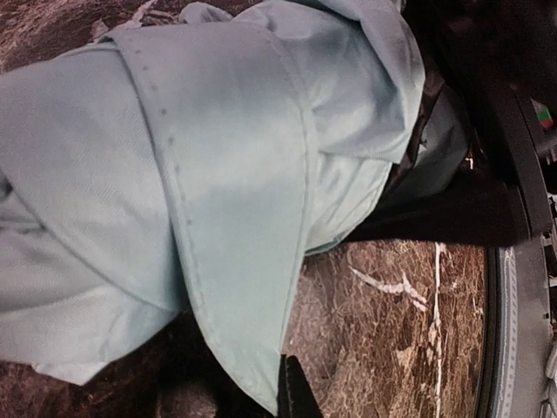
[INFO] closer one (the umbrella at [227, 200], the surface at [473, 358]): The umbrella at [227, 200].
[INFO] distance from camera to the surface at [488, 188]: 7.0cm.
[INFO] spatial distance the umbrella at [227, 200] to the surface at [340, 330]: 9.1cm.
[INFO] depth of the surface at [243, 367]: 6.2cm.
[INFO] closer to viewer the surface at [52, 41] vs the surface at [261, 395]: The surface at [261, 395].
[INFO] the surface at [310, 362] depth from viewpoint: 10.7cm.
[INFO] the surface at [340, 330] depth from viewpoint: 12.0cm.
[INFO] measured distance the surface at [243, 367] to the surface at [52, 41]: 13.8cm.
